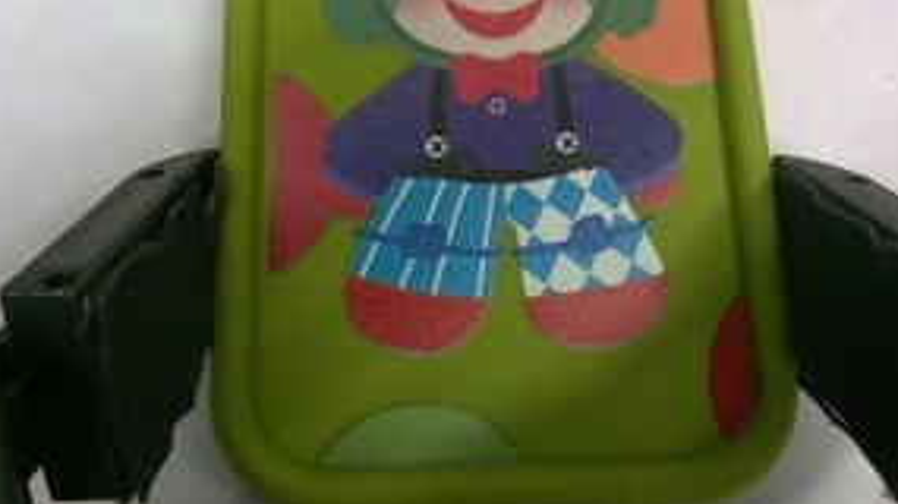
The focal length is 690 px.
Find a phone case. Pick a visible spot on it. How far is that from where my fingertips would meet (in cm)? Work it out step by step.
Where the fingertips would meet: pixel (486, 216), depth ≈ 11.4 cm
Phone case: pixel (499, 329), depth ≈ 8.2 cm
Ahead = object depth − fingertip depth = 8.2 − 11.4 = -3.2 cm
Right of the fingertips ≈ -0.1 cm
Down from the fingertips ≈ 1.1 cm
Straight-line distance = √(ahead² + right² + down²) = √((-3.2)² + (-0.1)² + 1.1²) = 3.4 cm
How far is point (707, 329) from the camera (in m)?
0.083
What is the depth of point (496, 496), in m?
0.077
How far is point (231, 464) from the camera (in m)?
0.078
